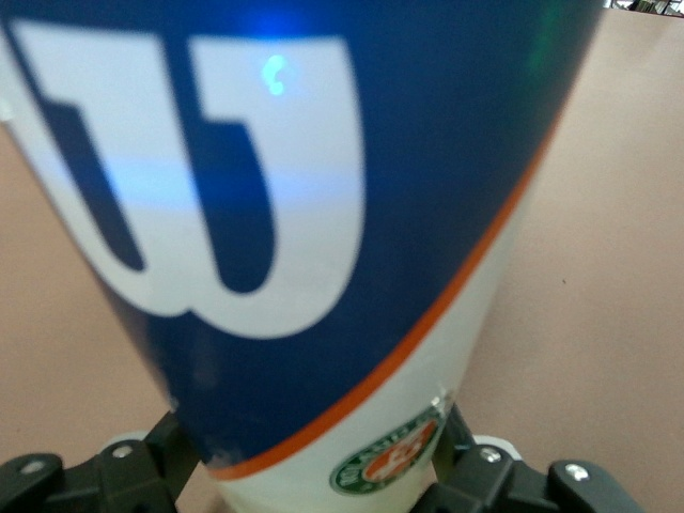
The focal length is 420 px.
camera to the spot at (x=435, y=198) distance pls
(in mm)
87
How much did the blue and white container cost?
The photo can't tell me that.
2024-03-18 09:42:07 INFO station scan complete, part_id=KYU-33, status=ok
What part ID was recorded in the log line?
The recorded part ID is KYU-33.
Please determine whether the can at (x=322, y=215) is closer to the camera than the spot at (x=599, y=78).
yep
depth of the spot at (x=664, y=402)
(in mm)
213
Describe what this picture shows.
A blue and white container with a large white W-shaped logo and an orange stripe is seen up close between two black gripper fingers, above a plain tan surface.
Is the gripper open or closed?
It is partly open, with its fingers apart on either side of the object.
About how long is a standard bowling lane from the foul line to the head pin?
About 18 metres (60 feet).
